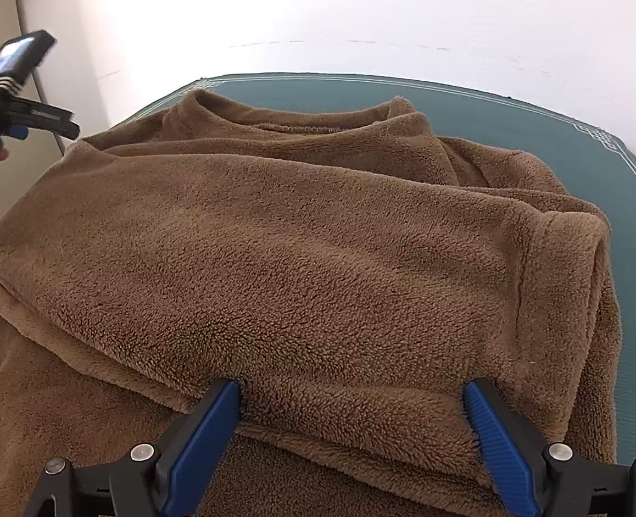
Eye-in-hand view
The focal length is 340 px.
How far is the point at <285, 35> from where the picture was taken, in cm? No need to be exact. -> 53
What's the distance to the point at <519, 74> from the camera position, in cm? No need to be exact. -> 43
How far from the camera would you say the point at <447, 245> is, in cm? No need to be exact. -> 13
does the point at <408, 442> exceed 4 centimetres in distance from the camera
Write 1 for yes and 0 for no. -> 1
